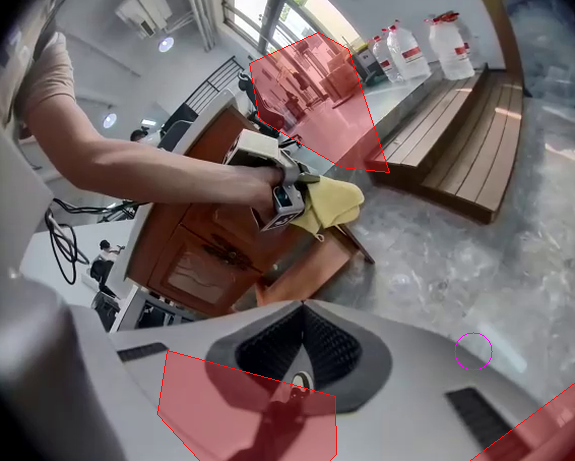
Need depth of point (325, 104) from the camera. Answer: Maybe 111.2 inches.
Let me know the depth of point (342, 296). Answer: 25.7 inches.
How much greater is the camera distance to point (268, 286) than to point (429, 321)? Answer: Roughly 20.4 inches.
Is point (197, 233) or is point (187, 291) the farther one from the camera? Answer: Point (187, 291) is deeper.
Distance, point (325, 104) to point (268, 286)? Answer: Approximately 153.1 inches.
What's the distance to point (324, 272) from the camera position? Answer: I'd estimate 25.2 inches.
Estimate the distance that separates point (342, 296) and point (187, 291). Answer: I get 24.8 inches.
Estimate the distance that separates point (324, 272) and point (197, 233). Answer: Roughly 19.9 inches in a straight line.
